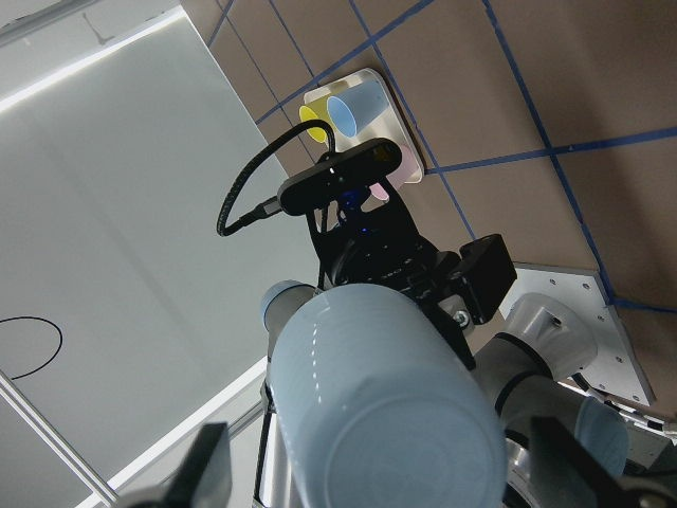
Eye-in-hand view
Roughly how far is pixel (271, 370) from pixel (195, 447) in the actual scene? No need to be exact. 8cm
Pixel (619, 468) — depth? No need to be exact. 62cm
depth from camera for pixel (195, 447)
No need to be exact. 13cm
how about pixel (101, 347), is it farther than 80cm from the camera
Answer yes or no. yes
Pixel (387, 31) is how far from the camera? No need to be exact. 74cm
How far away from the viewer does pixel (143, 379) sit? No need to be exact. 201cm
